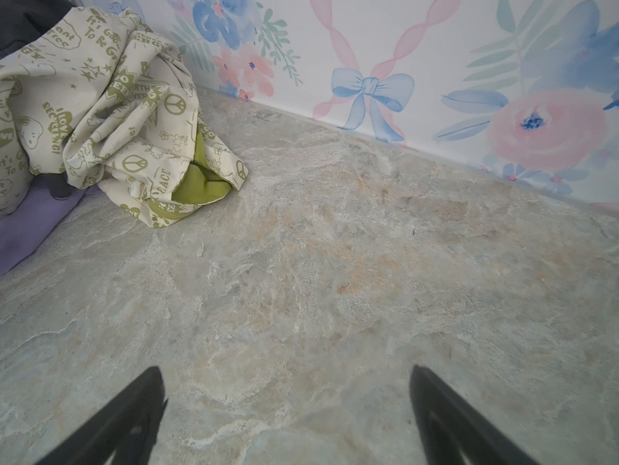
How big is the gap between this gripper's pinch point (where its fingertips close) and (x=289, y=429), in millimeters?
239

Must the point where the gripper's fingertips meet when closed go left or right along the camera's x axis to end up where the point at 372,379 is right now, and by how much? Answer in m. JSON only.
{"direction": "right", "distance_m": 0.081}

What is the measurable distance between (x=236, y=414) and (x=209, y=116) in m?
0.49

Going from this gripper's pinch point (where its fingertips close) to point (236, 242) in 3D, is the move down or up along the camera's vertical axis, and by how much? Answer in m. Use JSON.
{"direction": "up", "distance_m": 0.036}

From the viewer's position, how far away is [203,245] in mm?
379

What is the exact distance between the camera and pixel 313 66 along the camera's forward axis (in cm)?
47.8

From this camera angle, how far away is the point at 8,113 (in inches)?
10.76

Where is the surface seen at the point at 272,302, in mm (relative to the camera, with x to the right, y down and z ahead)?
(-51, 88, 346)

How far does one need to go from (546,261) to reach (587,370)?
0.433 feet

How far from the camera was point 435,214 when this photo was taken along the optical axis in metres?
0.43

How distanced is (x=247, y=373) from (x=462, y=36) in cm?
50.5

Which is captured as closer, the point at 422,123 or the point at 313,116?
the point at 422,123

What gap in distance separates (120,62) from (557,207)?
703 millimetres

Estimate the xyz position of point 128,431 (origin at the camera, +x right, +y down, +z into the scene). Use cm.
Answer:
(-5.1, 5.3, 6.9)

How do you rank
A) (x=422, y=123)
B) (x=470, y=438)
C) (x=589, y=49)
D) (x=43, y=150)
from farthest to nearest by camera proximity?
(x=422, y=123), (x=589, y=49), (x=43, y=150), (x=470, y=438)

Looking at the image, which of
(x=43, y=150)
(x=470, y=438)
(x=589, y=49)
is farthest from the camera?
(x=589, y=49)

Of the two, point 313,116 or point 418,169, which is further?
point 313,116

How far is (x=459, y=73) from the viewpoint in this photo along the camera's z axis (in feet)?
1.35

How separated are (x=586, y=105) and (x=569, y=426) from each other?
0.38 metres

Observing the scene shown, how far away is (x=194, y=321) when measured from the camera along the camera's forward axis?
327mm

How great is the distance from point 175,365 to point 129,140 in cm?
28.8

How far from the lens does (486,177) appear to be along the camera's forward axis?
1.568ft

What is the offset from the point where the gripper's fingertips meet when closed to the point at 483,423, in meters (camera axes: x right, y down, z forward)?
(0.052, -0.006, -0.026)

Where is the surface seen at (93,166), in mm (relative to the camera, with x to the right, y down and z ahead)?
(-302, -86, 337)

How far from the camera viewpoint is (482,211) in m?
0.44

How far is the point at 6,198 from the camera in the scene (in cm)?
32.3

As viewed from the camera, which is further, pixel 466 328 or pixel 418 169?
pixel 418 169
